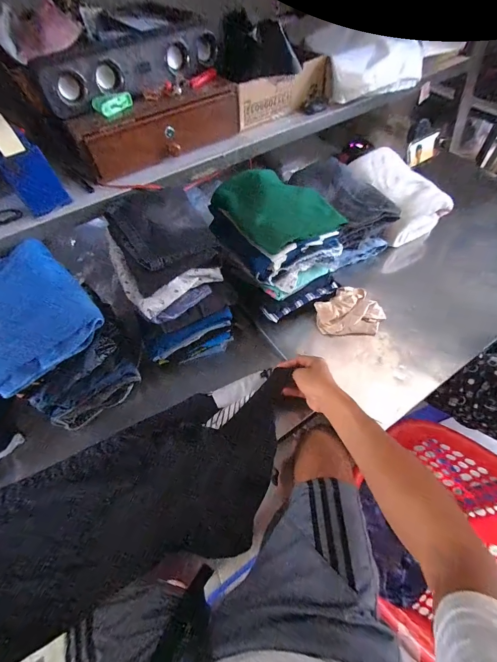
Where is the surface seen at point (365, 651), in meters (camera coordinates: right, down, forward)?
(0.156, 0.426, 0.393)

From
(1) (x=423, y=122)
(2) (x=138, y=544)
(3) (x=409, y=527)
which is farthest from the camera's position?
(1) (x=423, y=122)

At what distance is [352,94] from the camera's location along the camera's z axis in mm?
720

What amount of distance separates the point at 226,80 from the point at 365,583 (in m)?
0.970

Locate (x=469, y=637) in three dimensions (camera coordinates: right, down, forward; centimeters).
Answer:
(16.9, 23.5, 22.6)

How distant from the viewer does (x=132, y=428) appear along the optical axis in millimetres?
616

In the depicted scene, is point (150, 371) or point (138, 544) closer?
point (138, 544)

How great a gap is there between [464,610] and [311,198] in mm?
655

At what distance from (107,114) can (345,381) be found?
2.296ft

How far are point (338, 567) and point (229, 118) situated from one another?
34.69 inches

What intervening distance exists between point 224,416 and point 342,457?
234mm

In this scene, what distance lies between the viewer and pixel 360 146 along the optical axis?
1113mm

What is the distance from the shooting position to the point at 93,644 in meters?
0.433

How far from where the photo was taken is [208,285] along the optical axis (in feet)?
1.876

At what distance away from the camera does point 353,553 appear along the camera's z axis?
0.467 metres

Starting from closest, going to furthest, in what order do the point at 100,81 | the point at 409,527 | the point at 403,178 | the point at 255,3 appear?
the point at 409,527, the point at 100,81, the point at 255,3, the point at 403,178

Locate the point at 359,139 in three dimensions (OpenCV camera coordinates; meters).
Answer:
(0.436, -0.752, 1.165)

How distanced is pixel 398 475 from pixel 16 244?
0.727 metres

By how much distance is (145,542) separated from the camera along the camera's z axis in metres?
0.515

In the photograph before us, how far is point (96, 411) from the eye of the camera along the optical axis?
629 millimetres

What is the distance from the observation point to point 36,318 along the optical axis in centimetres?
47.5

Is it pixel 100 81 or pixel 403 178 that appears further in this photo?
pixel 403 178

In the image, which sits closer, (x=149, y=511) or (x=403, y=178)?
(x=149, y=511)
